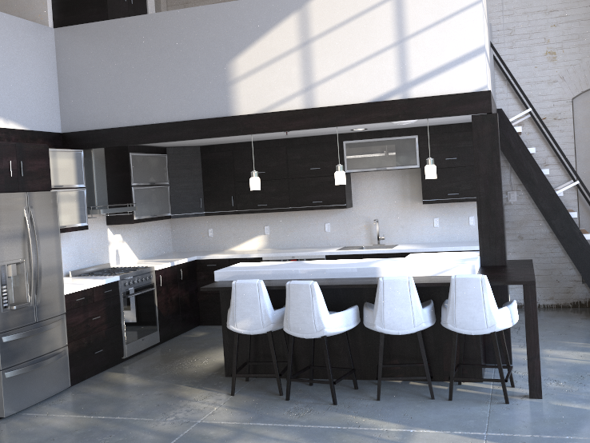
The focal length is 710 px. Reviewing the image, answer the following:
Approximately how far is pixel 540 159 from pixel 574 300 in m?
1.75

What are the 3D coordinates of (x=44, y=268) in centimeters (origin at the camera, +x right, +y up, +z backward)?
(-213, -40, -604)

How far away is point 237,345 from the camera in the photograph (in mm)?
5816

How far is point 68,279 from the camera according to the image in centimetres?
715

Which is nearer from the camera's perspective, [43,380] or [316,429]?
[316,429]

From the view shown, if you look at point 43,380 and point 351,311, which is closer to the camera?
point 351,311

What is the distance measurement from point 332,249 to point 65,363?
139 inches

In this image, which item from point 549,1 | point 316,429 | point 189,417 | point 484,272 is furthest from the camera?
point 549,1

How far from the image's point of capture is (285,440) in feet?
15.5

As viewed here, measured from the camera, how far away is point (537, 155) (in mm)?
8606

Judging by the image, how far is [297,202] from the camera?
8802mm

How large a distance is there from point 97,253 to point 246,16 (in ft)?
10.5

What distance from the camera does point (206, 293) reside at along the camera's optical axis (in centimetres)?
891

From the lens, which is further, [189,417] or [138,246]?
[138,246]

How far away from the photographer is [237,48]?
6.80 meters

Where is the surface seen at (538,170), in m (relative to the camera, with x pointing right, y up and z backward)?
(2.65, 0.55, -7.72)

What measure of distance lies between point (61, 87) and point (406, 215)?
168 inches

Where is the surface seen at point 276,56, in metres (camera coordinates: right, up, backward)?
(-0.18, 1.57, -6.69)

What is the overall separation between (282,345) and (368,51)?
2.75 m

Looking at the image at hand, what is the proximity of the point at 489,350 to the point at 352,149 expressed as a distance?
3.20 m

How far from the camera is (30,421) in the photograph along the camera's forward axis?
548cm

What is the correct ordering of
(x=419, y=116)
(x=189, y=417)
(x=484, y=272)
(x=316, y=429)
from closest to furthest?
(x=316, y=429), (x=189, y=417), (x=484, y=272), (x=419, y=116)

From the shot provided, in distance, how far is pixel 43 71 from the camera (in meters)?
7.21
